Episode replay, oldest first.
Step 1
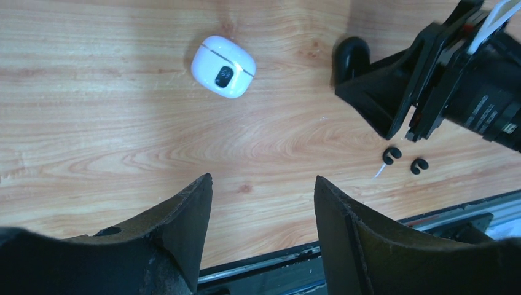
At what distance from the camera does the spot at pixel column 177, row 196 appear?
0.107 metres
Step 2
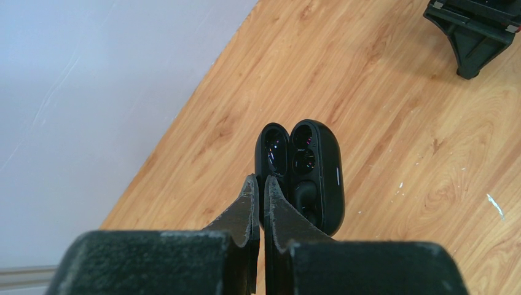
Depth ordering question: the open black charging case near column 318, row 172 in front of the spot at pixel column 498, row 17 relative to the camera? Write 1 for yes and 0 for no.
1
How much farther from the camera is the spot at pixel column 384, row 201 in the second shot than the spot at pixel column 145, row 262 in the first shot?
0.319 metres
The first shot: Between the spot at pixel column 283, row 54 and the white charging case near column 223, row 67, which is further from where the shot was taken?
the spot at pixel column 283, row 54
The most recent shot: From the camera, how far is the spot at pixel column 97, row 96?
0.504 metres
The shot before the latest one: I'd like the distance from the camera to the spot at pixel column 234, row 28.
0.238 metres
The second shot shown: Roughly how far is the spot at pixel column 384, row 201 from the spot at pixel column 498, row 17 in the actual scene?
0.253 metres
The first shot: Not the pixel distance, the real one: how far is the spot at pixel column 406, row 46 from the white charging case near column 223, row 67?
0.231 metres
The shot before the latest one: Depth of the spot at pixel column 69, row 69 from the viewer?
0.205 metres
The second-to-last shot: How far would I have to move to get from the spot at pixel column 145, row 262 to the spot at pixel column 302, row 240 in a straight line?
0.360 metres
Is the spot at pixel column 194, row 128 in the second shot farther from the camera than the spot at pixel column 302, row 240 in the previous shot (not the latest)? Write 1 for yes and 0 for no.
1
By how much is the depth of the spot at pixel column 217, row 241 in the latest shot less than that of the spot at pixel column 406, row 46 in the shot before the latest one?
0.283 metres
